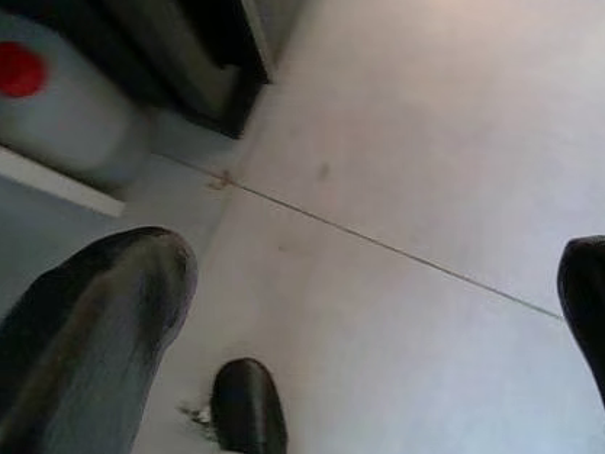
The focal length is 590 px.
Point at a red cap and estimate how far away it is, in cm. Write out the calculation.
Pixel: (12, 68)
Endpoints: (2, 93), (25, 46)
Size in pixels = sqrt((25 - 2)^2 + (93 - 46)^2) = 52 px
Real size: about 4.3 cm
Depth = focal length * real size / size in pixels = 590 * 4.3 / 52 = 48.8 cm
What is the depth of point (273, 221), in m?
0.70
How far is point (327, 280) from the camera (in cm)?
68.2
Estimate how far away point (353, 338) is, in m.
0.67
